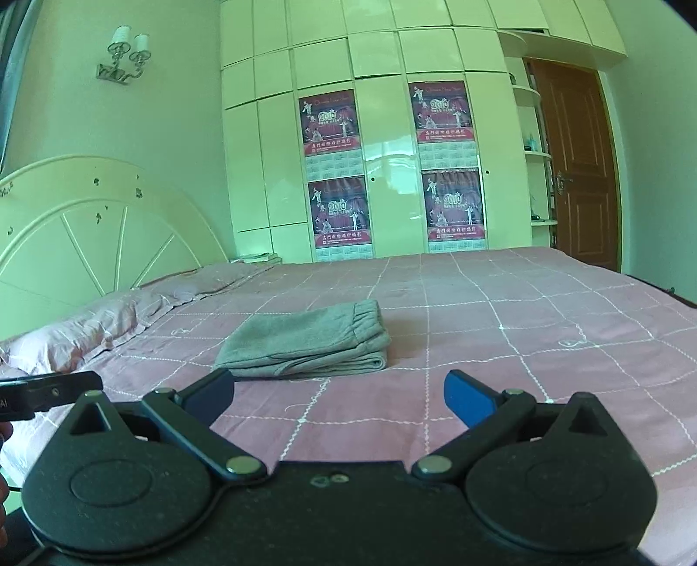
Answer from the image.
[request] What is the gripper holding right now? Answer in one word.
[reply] Nothing
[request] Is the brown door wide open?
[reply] No, the brown door looks closed.
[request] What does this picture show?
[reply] A black gripper is in front of a bed with a pink cover and a folded grey-green cloth on it, in a bedroom with a tall glossy wardrobe and a brown door.
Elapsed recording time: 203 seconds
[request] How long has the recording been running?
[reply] The recording has been running for 203 seconds.
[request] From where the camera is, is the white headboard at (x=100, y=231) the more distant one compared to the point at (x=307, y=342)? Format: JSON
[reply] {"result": true}
